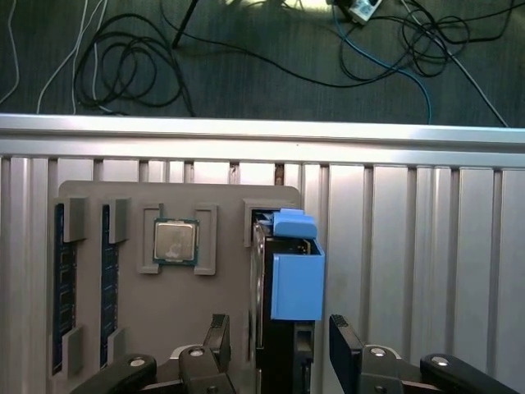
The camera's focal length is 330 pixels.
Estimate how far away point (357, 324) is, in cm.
29.1
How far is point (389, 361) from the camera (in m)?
0.10
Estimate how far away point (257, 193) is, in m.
0.28
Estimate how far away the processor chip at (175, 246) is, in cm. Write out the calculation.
Actual size ≈ 3.7 cm
Opposite edges: (175, 263), (176, 219)
Size in pixels = √((176 − 175)² + (263 − 219)²) = 44 px
Depth = focal length × actual size / size in pixels = 330 × 3.7 / 44 = 27.8 cm
